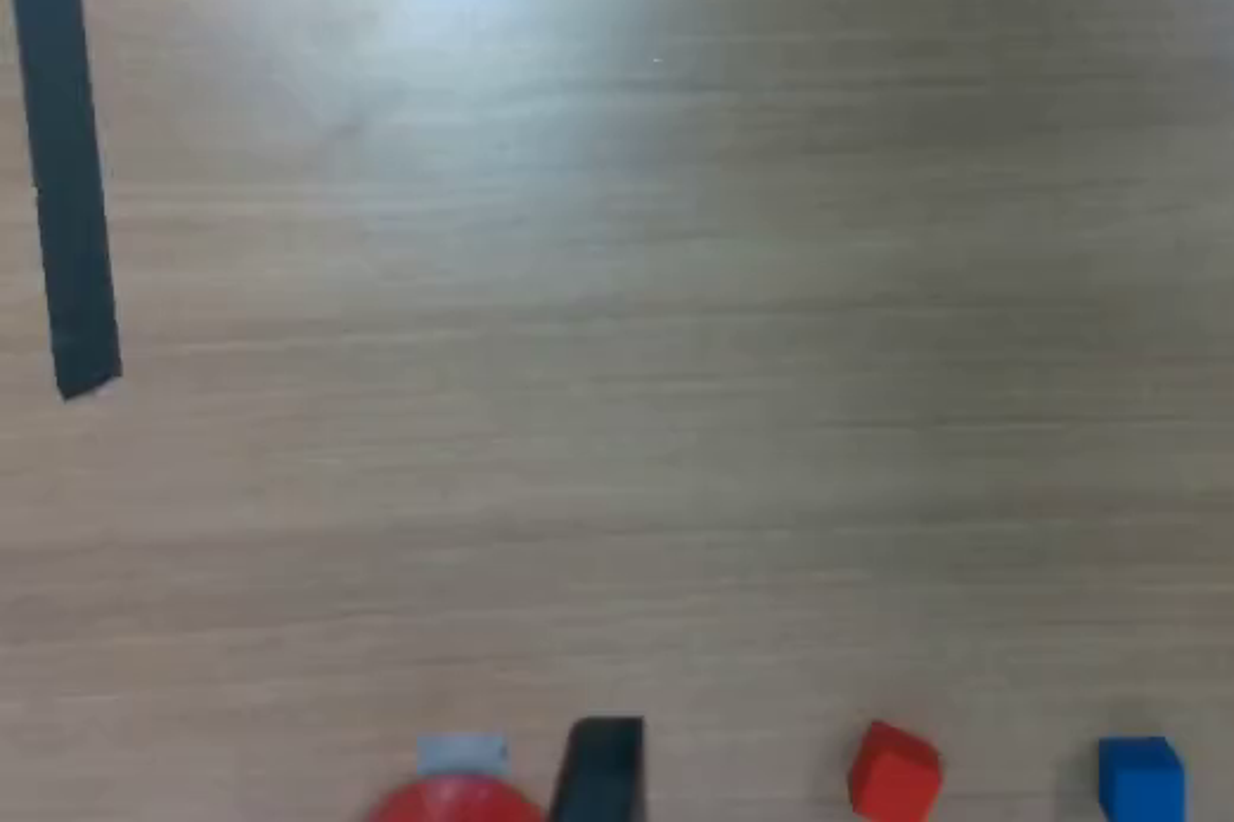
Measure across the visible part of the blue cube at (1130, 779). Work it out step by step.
True size ≈ 3.0 cm
Endpoints: (1100, 779), (1183, 779)
Size in pixels = 1183 − 1100 = 83 px
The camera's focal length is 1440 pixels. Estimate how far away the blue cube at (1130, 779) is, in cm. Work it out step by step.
Distance from the camera = focal length × true size ÷ size in pixels = 1440 × 3.0 ÷ 83 = 52.0 cm
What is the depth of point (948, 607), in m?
0.542
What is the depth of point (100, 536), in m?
0.527
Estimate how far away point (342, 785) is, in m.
0.543
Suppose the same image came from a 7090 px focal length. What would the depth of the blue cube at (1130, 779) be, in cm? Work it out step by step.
Distance from the camera = focal length × true size ÷ size in pixels = 7090 × 3.0 ÷ 83 = 256.3 cm
